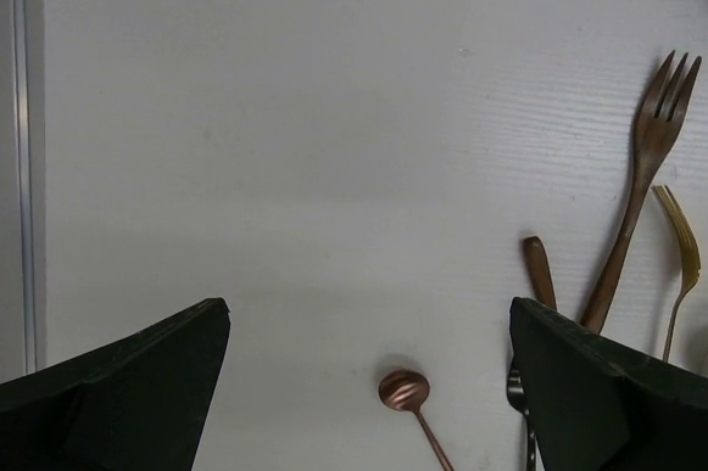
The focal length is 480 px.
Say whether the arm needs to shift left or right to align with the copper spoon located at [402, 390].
Right
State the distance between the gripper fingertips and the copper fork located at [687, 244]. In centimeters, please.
Around 20.2 cm
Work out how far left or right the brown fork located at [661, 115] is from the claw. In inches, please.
Right by 6.1 in
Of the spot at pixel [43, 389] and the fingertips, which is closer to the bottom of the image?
The spot at pixel [43, 389]
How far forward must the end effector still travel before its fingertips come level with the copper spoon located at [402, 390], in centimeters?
Around 3.0 cm
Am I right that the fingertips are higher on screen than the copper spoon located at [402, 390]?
Yes
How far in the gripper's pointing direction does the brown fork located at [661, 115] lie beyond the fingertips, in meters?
Around 0.136 m
